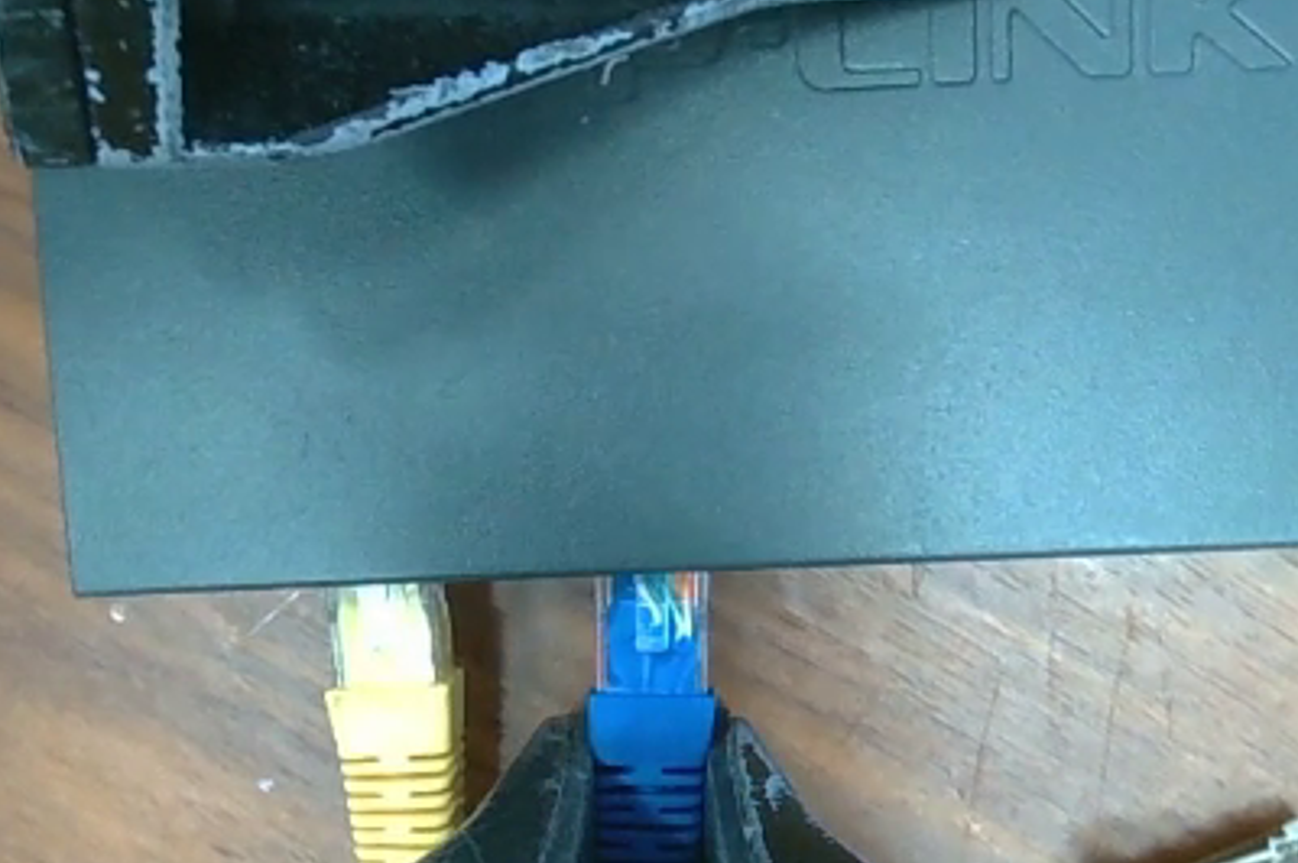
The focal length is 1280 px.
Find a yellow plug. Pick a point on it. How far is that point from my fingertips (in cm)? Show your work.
Where the fingertips would meet: pixel (649, 744), depth ≈ 14.9 cm
Yellow plug: pixel (394, 708), depth ≈ 13.7 cm
Forward = object depth - fingertip depth = 13.7 - 14.9 = -1.2 cm
Right of the fingertips ≈ -2.7 cm
Down from the fingertips ≈ -0.5 cm
Distance = √(forward² + right² + down²) = √((-1.2)² + (-2.7)² + (-0.5)²) = 3.0 cm
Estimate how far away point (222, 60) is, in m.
0.084
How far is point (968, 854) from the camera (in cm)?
15.2
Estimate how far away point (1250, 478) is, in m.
0.120
